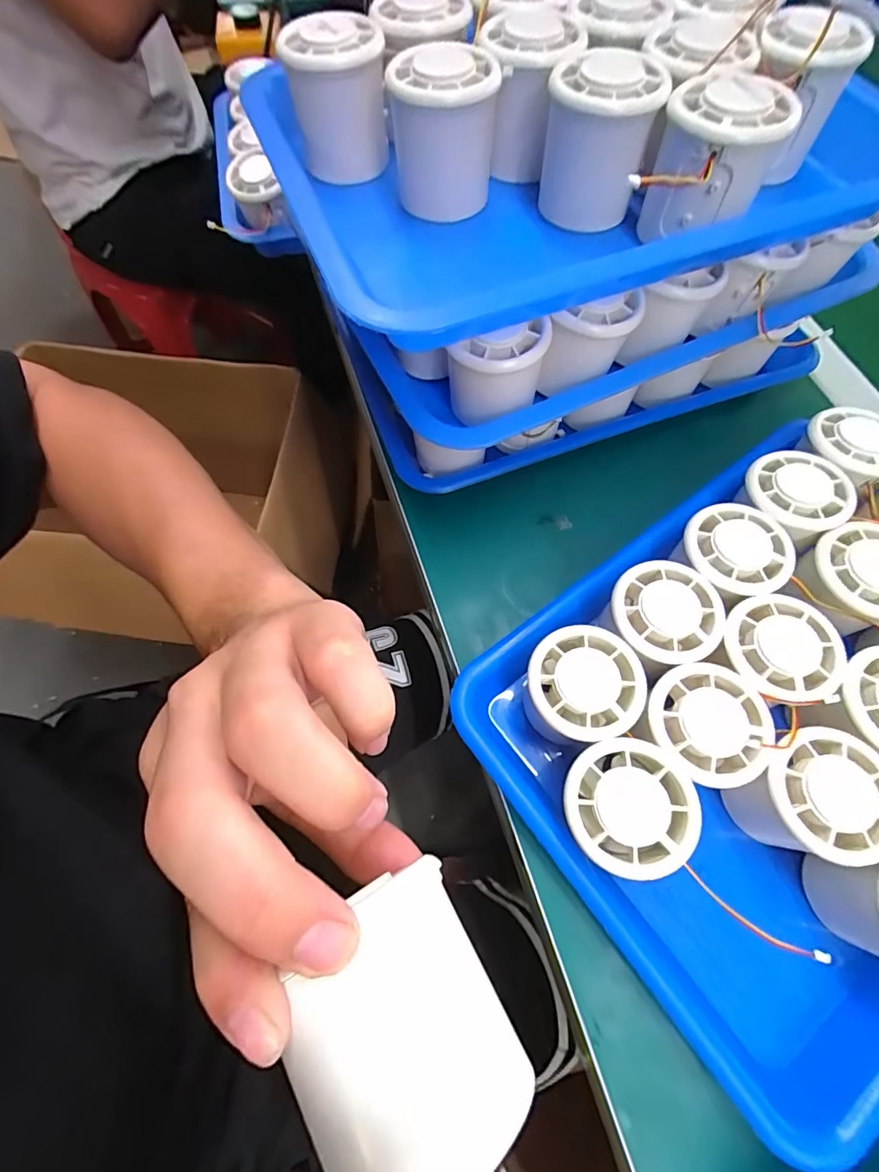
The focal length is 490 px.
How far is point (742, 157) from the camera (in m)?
0.22
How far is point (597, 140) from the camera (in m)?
0.24
